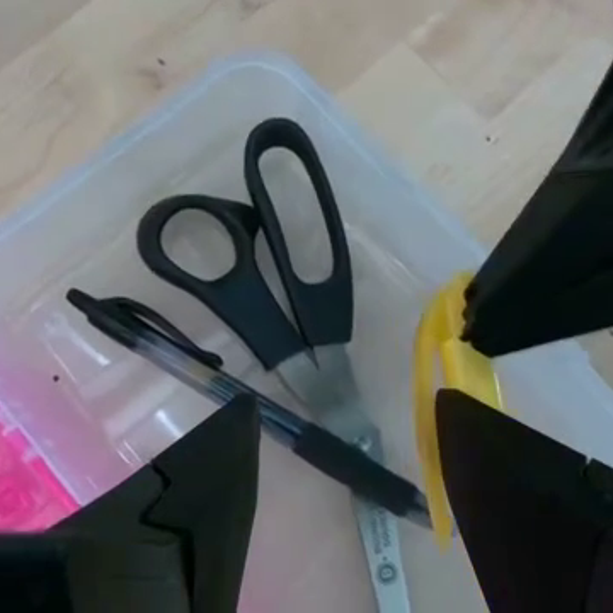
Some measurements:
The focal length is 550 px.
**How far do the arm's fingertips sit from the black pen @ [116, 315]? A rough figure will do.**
Around 10 centimeters, I'd say.

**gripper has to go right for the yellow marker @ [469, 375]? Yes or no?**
Yes.

